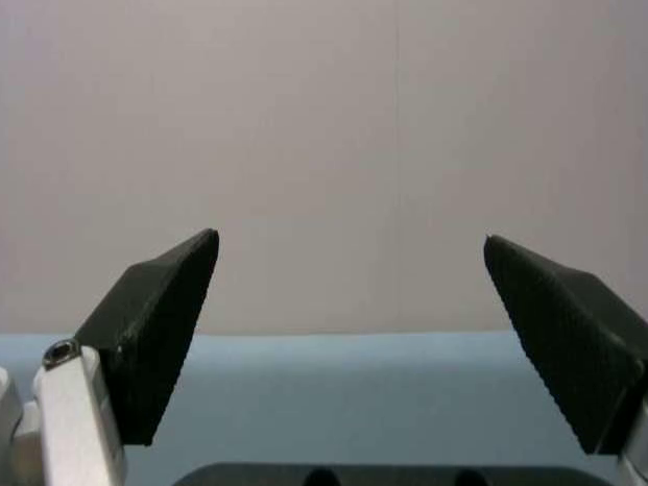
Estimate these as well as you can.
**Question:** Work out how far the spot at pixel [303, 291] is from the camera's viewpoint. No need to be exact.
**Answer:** 31 inches

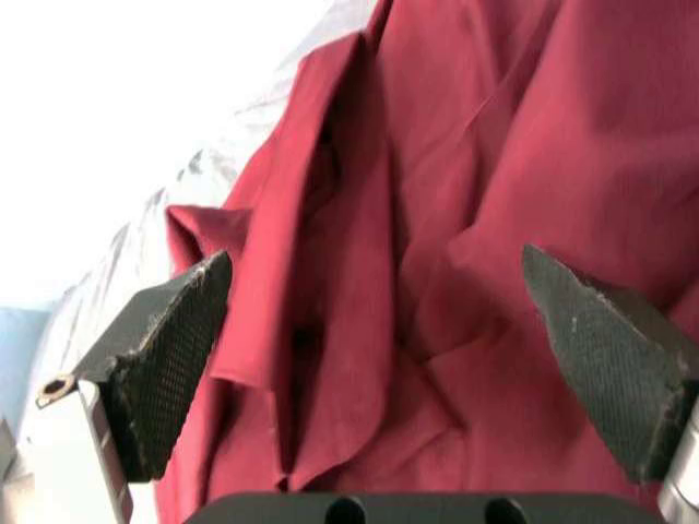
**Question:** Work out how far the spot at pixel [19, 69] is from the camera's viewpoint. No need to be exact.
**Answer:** 19 inches

